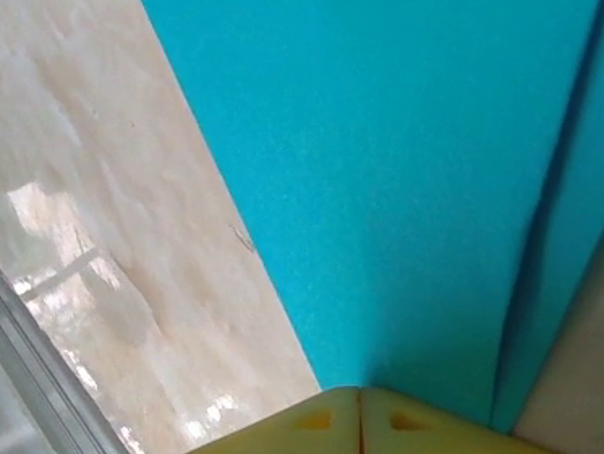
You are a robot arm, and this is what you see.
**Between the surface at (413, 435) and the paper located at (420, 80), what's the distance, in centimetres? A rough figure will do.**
roughly 4 centimetres

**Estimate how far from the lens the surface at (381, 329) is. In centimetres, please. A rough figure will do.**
roughly 8 centimetres

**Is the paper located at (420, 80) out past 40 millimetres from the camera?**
yes

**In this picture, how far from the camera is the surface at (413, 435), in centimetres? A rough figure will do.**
roughly 8 centimetres

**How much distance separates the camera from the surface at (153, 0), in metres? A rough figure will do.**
roughly 0.10 metres

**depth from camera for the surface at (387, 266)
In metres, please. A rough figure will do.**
roughly 0.08 metres

